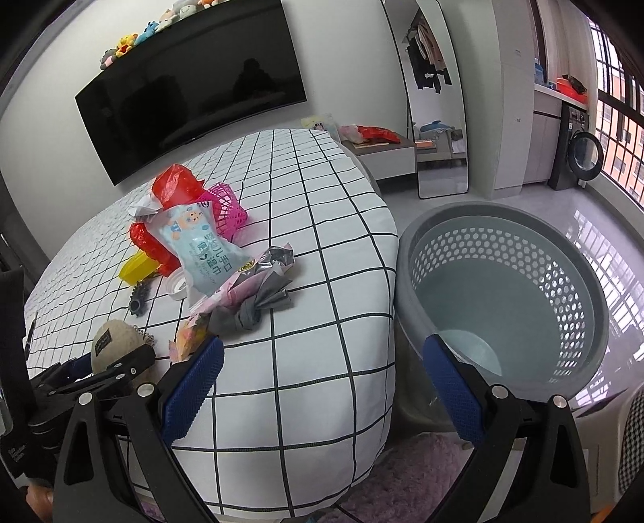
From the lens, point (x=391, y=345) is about 18.0 cm away.
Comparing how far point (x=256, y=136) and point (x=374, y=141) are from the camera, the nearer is point (x=256, y=136).
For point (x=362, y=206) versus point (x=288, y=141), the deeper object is point (x=288, y=141).
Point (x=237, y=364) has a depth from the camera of 15.8 cm.
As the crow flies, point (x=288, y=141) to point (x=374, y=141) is 103.8 cm.
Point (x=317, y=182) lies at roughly 31.8 cm from the camera.
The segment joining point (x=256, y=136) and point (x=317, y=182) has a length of 45.9 cm.
